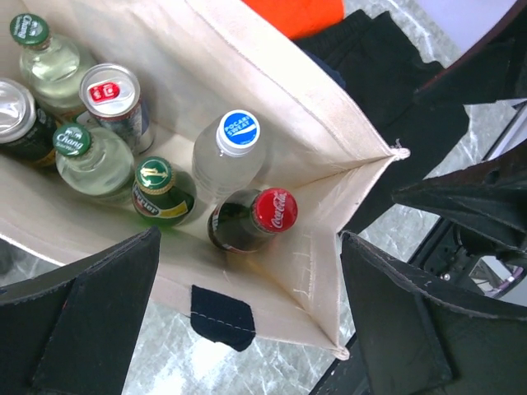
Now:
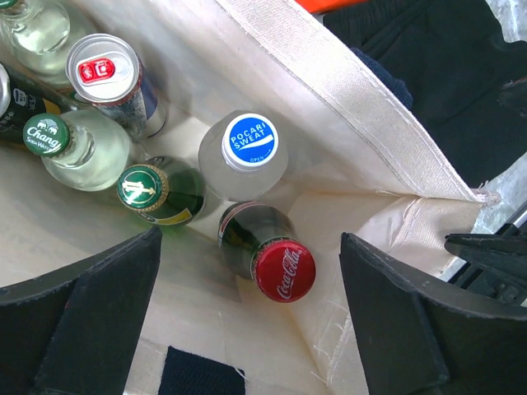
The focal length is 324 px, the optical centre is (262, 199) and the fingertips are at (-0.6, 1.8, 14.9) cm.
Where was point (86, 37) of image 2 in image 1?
[95, 67]
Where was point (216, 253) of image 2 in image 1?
[207, 247]
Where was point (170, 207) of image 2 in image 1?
[171, 200]
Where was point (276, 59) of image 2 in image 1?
[250, 61]
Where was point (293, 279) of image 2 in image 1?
[282, 213]
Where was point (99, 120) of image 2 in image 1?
[106, 133]
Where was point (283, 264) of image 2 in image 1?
[274, 203]
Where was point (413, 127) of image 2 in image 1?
[347, 103]
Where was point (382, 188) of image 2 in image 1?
[332, 161]
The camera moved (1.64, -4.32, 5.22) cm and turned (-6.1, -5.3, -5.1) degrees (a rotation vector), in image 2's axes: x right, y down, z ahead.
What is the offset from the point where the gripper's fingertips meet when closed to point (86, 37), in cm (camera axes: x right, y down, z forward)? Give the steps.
Match in image 1: (95, 67)
Lens distortion: small
Corrected for the turn = (95, 67) rotated by (6.1, 5.3, 5.1) degrees = (138, 18)
Shift in x = 138 − 86 = 52 px
Pixels from centre = 138 − 262 = -124 px
Depth = (focal length × move right − pixels from centre × move ahead) ÷ shift = (324 × 1.64 − (-124) × 5.22) ÷ 52 = (531.36 − (-647.28)) ÷ 52 = 1178.64 ÷ 52 = 22.7 cm
Right of the camera ≈ -12.5 cm
Down from the camera ≈ -11.6 cm
Offset = (right, down, depth) − fingertips = (-12.5, -11.6, 22.7) − (-0.6, 1.8, 14.9) = (-11.9, -13.4, 7.8) cm
Is that point where the fingertips would close? no
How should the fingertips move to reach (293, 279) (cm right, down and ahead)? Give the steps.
Match in image 1: (282, 213)
Lens distortion: small
Corrected for the turn = (282, 213) rotated by (6.1, 5.3, 5.1) degrees = (313, 182)
Shift in y = 182 − 279 = -97 px
Pixels from centre = 182 − 199 = -17 px
Depth = (focal length × move down − pixels from centre × move ahead) ÷ shift = (324 × (-4.32) − (-17) × 5.22) ÷ (-97) = (-1399.68 − (-88.74)) ÷ (-97) = -1310.94 ÷ (-97) = 13.5 cm
Right of the camera = (x − centre x) × depth ÷ focal length = (293 − 262) × 13.5 ÷ 324 = 1.3 cm
Down from the camera = (y − centre y) × depth ÷ focal length = (279 − 199) × 13.5 ÷ 324 = 3.3 cm
Offset = (right, down, depth) − fingertips = (1.3, 3.3, 13.5) − (-0.6, 1.8, 14.9) = (1.9, 1.5, -1.4) cm
Is that point where the fingertips would close? yes
